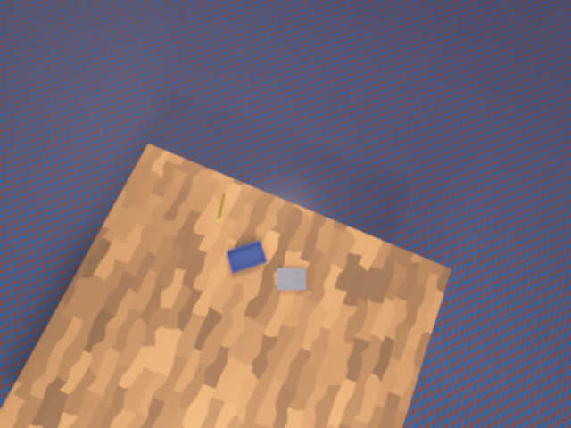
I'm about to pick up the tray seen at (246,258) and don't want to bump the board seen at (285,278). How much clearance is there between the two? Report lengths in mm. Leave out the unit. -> 37
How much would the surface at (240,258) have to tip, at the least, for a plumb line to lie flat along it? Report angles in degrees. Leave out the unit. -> 90
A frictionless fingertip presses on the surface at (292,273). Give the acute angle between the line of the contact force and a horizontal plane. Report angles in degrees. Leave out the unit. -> 90
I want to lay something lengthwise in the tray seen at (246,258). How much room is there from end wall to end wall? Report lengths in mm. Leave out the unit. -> 102
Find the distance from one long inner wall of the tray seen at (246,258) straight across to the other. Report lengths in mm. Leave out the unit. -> 61
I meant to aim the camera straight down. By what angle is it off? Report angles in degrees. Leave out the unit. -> 13
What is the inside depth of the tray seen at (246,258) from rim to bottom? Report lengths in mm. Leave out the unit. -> 10
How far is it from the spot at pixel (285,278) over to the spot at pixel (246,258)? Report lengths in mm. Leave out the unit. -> 139
